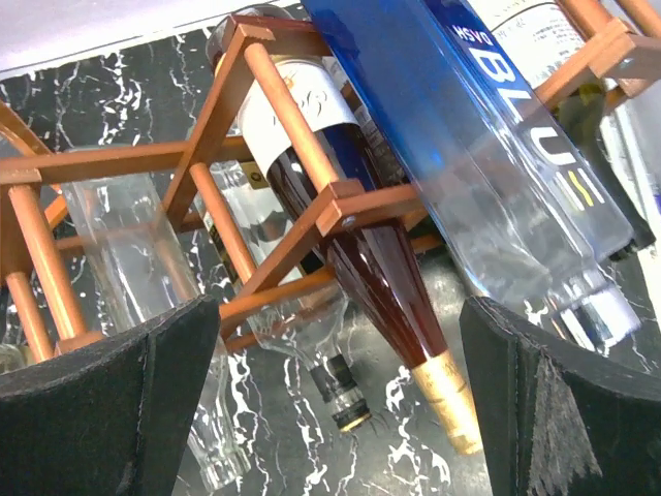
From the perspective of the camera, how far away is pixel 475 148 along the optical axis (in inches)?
7.97

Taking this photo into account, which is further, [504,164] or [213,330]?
[504,164]

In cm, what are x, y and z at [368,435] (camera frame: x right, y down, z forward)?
(3.6, 17.4, 41.1)

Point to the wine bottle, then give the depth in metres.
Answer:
(462, 124), 0.205 metres

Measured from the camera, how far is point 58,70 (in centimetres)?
56.8

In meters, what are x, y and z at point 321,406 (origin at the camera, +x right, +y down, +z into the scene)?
(-0.008, 0.151, 0.425)

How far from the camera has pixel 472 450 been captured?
263 mm

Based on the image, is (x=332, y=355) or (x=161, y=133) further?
(x=161, y=133)

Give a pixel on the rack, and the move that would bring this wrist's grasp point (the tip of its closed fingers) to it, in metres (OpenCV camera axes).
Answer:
(291, 114), offset (-0.023, -0.088, 0.084)

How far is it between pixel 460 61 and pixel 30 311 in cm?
32.3

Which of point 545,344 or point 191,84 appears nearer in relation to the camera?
point 545,344

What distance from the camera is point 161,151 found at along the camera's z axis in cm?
30.7

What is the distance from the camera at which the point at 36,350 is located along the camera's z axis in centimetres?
31.7

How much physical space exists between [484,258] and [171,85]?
1.488ft

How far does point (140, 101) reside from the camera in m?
0.534

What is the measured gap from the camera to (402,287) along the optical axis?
281mm

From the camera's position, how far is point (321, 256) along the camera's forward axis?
30.6 centimetres

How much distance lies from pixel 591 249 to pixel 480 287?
0.052 m

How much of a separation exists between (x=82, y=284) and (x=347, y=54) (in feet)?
1.331
